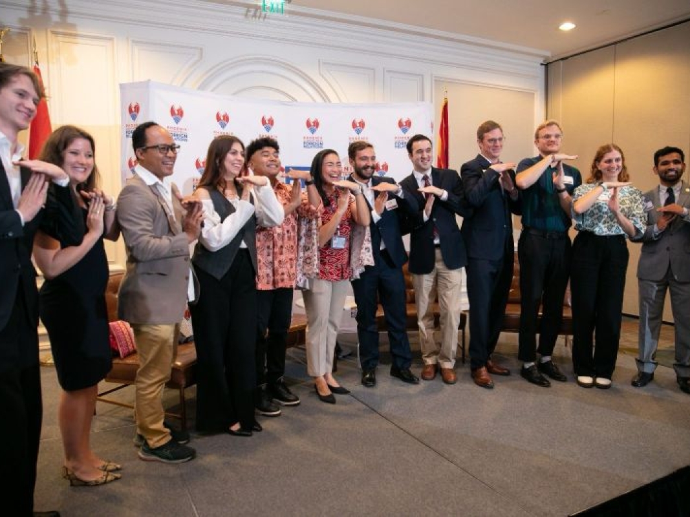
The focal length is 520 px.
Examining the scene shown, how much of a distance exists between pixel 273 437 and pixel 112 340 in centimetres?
109

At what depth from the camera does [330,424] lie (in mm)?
3112

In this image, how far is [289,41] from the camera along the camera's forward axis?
5682 millimetres

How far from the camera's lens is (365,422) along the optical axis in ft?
10.3

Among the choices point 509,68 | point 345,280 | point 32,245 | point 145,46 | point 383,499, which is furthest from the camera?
point 509,68

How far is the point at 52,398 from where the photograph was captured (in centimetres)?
362

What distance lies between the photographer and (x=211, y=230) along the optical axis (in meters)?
2.61

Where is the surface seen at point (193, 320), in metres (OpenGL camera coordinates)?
(-0.81, -0.33, -2.79)

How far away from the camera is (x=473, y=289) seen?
3797 millimetres

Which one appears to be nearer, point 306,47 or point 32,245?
point 32,245

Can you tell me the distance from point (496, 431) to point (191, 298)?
6.09 feet

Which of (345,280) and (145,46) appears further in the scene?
(145,46)

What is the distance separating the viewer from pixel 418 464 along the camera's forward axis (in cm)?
259

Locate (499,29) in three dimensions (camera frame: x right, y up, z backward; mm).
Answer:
(1838, 2726, -6230)

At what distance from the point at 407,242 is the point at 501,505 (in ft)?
13.4

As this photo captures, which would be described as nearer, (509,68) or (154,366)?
(154,366)

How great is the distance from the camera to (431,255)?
3745 mm

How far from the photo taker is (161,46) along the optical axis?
5.12 m

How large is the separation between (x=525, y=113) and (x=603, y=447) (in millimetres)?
5494

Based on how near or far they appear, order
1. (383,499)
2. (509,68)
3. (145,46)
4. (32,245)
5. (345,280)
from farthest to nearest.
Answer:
(509,68)
(145,46)
(345,280)
(383,499)
(32,245)

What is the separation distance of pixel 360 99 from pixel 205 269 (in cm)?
400

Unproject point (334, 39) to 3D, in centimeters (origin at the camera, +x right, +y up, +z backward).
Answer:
(-12, 247, -591)

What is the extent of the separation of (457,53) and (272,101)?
2786 millimetres
